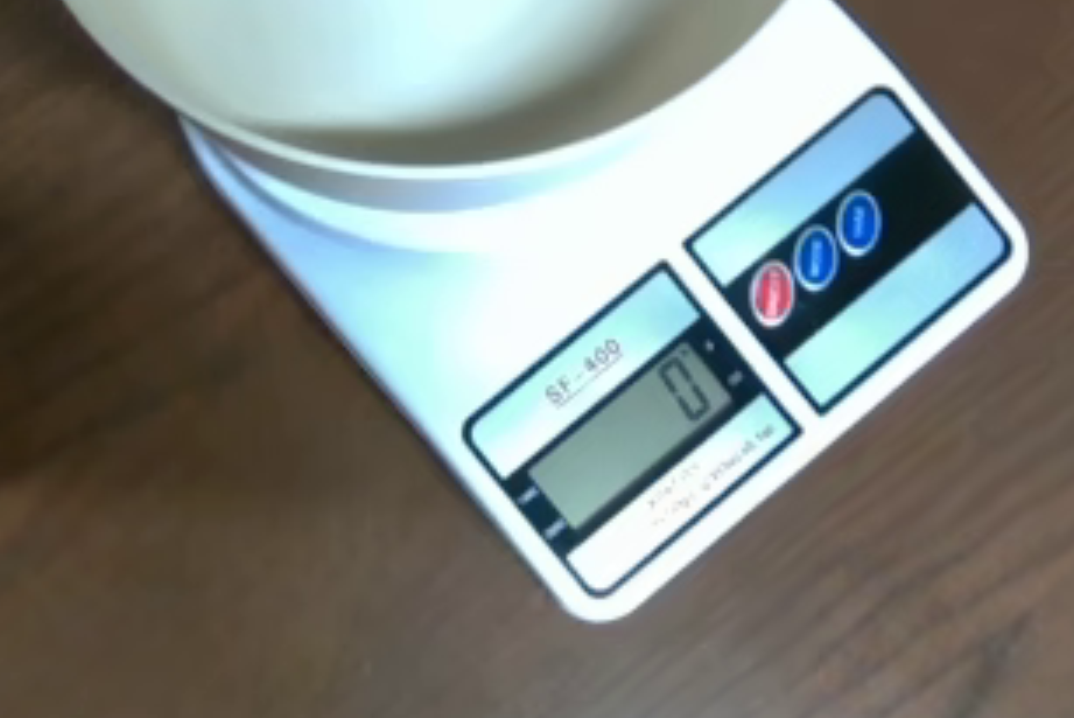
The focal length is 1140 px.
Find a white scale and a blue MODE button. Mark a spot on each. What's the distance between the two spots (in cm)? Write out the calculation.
White scale: pixel (631, 334), depth ≈ 28.6 cm
Blue MODE button: pixel (855, 211), depth ≈ 28.9 cm
Gap across the image ≈ 6.6 cm
Depth gap = 28.9 − 28.6 = 0.3 cm
Straight-line distance = √(gap across the image² + depth gap²) = √(6.6² + 0.3²) = 6.6 cm
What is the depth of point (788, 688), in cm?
29.1
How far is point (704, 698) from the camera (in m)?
0.292
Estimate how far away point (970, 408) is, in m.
0.298
